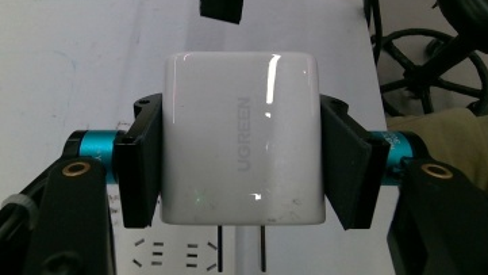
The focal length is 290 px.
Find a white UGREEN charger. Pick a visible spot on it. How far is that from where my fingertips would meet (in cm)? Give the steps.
Where the fingertips would meet: at (236, 132), depth ≈ 11.4 cm
White UGREEN charger: at (244, 172), depth ≈ 8.8 cm
Forward = object depth - fingertip depth = 8.8 - 11.4 = -2.6 cm
Right of the fingertips ≈ 0.0 cm
Down from the fingertips ≈ 1.1 cm
Straight-line distance = sqrt(forward^2 + right^2 + down^2) = sqrt((-2.6)^2 + 0.0^2 + 1.1^2) = 2.8 cm
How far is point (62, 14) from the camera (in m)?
0.335
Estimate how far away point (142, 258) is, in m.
0.210
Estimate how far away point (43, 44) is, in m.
0.322
